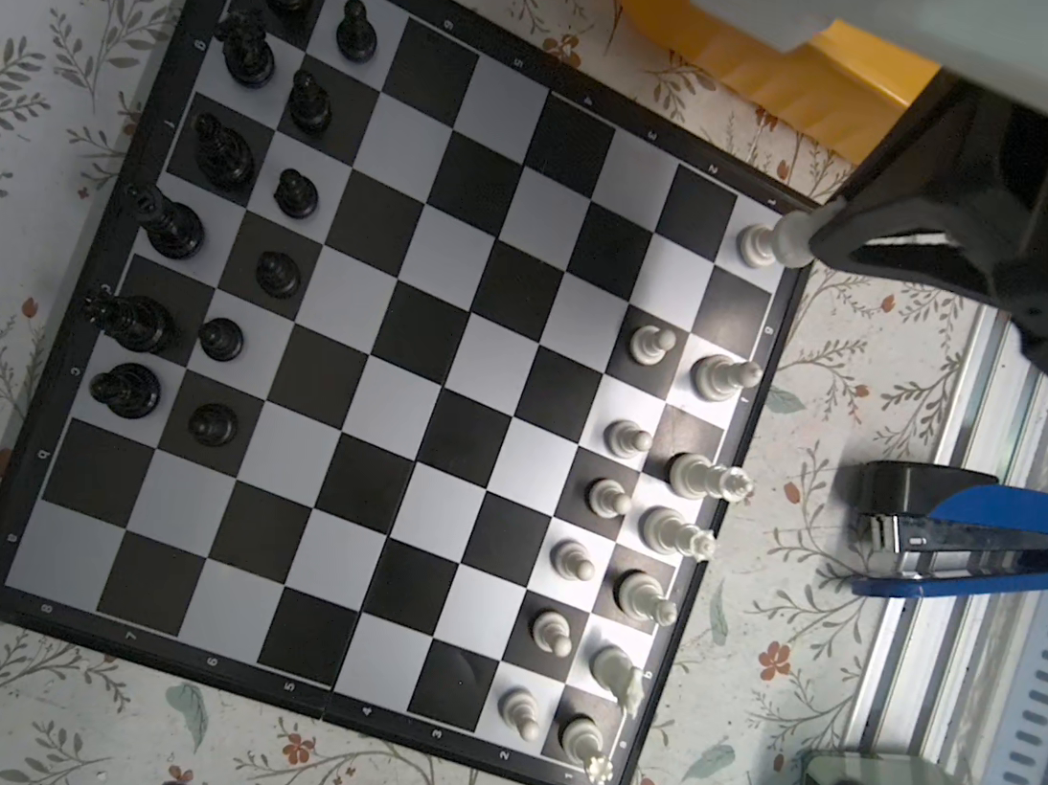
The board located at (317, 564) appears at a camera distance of 26.6 centimetres.
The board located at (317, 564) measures 25.0 centimetres across.
